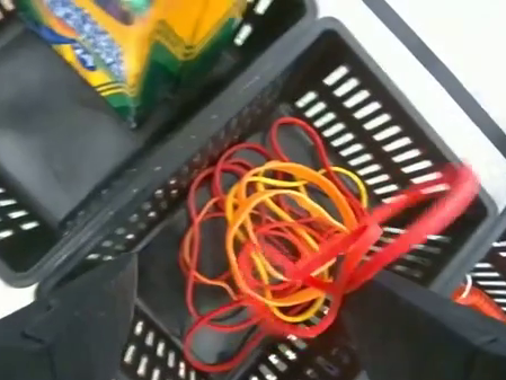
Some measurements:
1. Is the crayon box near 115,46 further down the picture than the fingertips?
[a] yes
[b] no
[b] no
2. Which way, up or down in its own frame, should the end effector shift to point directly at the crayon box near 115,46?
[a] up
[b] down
[a] up
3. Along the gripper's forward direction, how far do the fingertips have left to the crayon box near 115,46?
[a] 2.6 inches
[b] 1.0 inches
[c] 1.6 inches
[c] 1.6 inches
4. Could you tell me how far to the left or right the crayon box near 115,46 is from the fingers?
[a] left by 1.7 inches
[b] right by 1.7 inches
[a] left by 1.7 inches
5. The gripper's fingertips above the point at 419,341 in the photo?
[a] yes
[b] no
[a] yes
